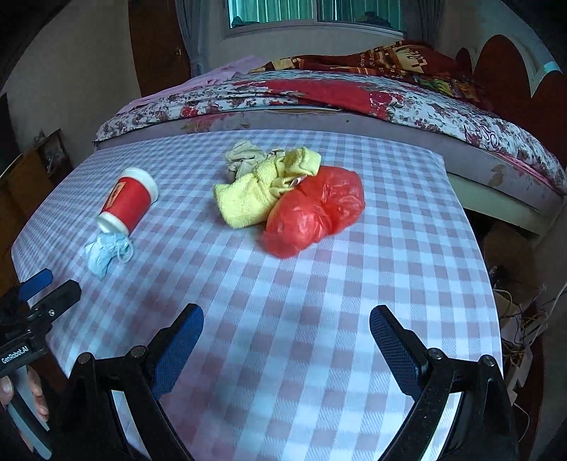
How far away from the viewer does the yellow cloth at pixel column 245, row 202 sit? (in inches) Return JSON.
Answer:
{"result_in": 7.6}
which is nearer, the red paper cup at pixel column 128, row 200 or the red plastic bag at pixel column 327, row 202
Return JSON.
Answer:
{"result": "red plastic bag"}
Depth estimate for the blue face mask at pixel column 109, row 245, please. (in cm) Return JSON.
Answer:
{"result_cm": 18.8}
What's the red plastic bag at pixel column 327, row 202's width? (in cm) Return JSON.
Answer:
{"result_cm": 4.8}
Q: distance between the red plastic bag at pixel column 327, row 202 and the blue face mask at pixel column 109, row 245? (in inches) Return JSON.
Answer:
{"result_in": 9.4}
